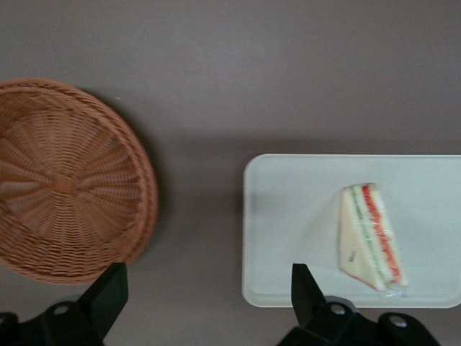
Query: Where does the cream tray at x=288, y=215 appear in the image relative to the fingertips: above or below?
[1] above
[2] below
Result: 1
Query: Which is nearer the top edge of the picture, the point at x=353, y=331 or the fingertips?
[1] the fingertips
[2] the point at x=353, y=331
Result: 1
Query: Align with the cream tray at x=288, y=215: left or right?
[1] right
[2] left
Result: 1
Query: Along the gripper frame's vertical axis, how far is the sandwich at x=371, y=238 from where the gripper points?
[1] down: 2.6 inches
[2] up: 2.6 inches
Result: 1
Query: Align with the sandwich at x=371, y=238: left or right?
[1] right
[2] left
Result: 1
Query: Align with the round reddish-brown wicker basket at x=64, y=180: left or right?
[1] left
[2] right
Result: 1
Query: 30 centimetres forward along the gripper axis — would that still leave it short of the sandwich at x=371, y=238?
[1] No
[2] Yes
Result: 1
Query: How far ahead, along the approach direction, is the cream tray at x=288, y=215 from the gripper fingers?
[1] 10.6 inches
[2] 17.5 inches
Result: 1
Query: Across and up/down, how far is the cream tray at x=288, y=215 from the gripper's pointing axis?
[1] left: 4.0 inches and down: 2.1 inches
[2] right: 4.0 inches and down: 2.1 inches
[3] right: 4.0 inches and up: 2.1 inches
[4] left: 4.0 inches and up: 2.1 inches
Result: 2
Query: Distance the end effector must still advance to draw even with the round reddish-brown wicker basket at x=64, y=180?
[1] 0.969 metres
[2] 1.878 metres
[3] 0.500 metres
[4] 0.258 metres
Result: 4
